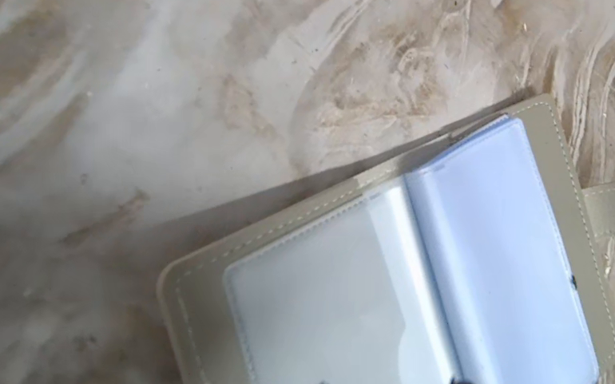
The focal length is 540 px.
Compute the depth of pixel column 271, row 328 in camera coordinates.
5.2 inches
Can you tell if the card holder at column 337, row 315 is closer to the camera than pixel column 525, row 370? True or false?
true
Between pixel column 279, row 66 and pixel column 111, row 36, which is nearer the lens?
pixel column 111, row 36
